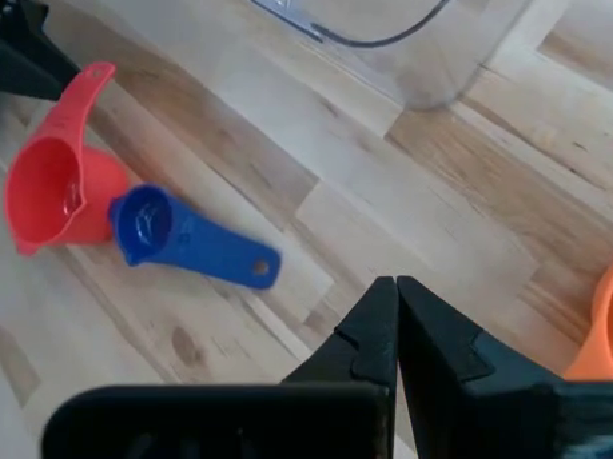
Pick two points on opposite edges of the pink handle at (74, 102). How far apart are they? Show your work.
Real span ≈ 5.9 cm
Edge pixels: (58, 137), (92, 65)
Apparent span = √((92 - 58)² + (137 - 65)²) = 80 px
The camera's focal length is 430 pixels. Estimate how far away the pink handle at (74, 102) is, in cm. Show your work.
Depth = focal length · real span / apparent span = 430 · 5.9 / 80 = 31.7 cm
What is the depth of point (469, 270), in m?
0.245
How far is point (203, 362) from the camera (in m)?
0.298
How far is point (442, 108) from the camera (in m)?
0.260
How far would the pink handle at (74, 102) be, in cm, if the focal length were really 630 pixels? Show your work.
Depth = focal length · real span / apparent span = 630 · 5.9 / 80 = 46.5 cm
